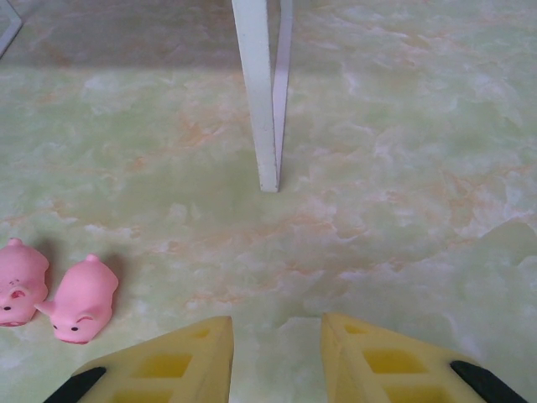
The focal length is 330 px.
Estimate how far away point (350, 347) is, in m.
0.07
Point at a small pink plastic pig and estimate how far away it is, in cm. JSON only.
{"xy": [79, 311], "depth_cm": 17.8}
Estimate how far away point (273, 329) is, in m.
0.19
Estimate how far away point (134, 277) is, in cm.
21.1
